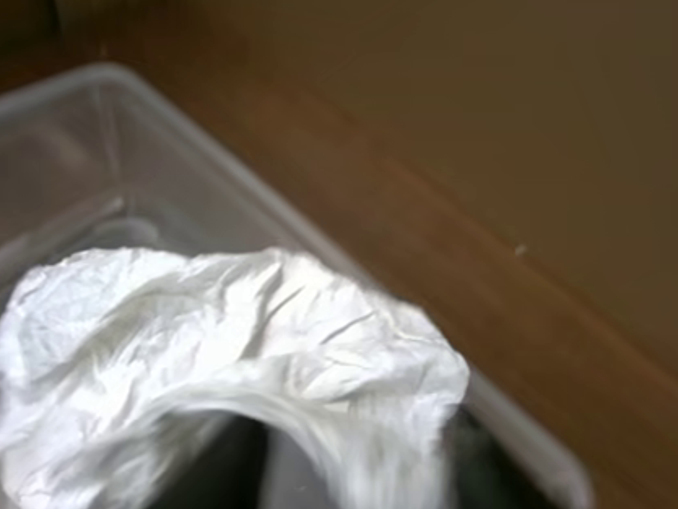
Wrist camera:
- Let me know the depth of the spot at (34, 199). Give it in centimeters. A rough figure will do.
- Approximately 32 centimeters.
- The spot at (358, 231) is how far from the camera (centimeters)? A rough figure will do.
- The depth is 40 centimeters.
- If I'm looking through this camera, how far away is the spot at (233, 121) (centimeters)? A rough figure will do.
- Around 44 centimeters.
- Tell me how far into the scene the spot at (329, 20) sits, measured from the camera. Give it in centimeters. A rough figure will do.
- The camera is 39 centimeters from the spot at (329, 20).
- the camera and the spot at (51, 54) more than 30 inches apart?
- No
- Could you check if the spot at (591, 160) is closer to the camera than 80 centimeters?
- Yes
